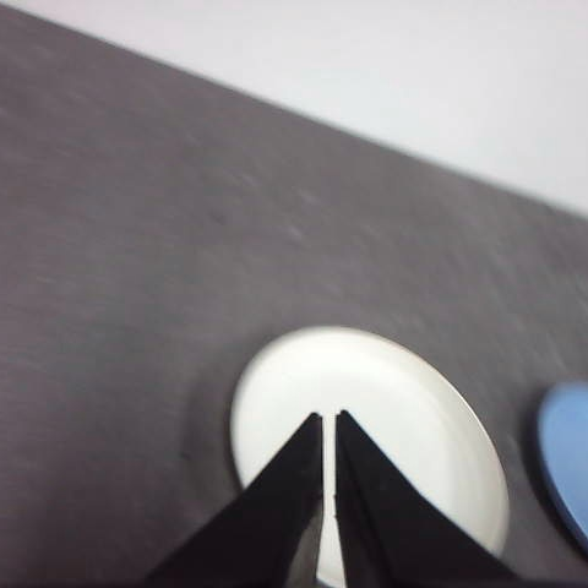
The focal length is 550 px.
How far is the white plate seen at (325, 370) displaced sideways from the gripper fingers? Report lengths in millimetres. A rough figure will do. Number only. Count right as positive.
-5
Along the tool's pointing axis, how far past the tip is the white plate? Report lengths in millimetres. A rough figure will do. Number only.
281
